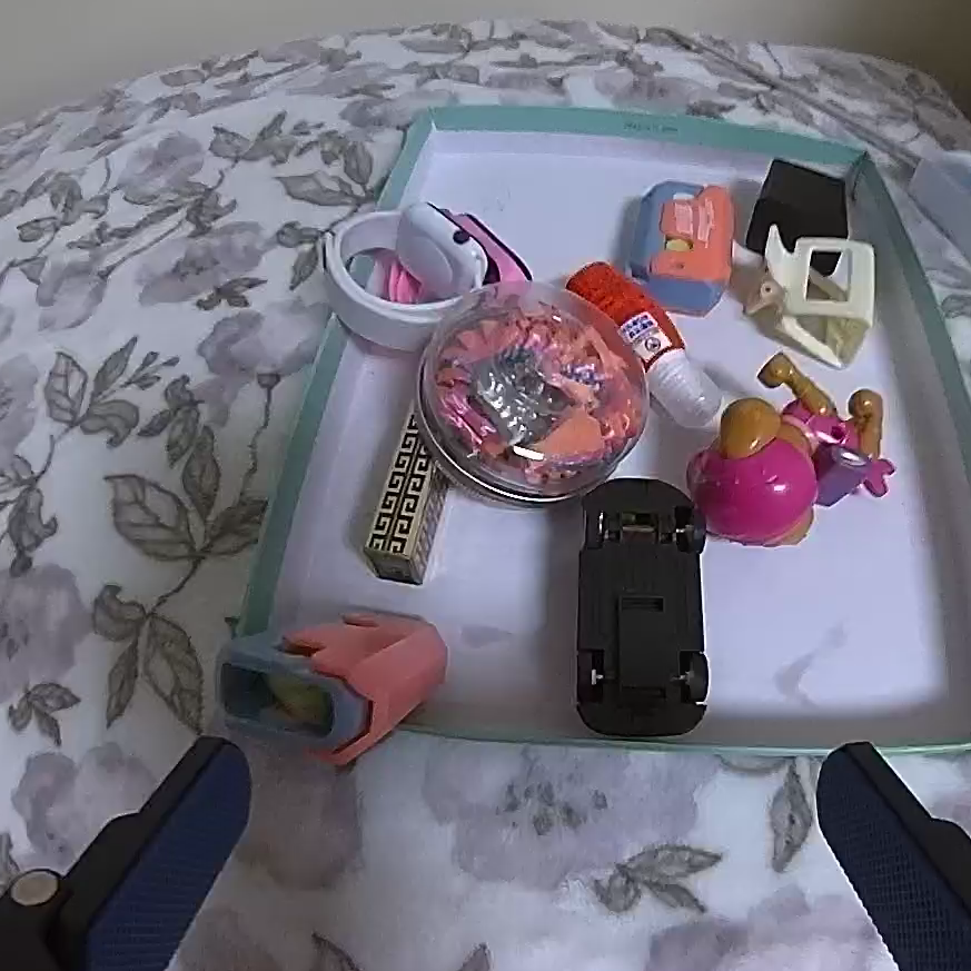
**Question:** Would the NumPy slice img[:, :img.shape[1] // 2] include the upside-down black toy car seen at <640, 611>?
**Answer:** no

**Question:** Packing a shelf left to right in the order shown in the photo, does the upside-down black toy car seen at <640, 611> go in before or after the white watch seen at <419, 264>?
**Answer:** after

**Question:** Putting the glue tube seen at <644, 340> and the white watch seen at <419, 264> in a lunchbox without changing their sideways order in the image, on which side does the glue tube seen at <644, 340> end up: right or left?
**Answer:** right

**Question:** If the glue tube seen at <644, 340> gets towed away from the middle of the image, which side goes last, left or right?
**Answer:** left

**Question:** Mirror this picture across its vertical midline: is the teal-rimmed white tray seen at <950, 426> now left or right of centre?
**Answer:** left

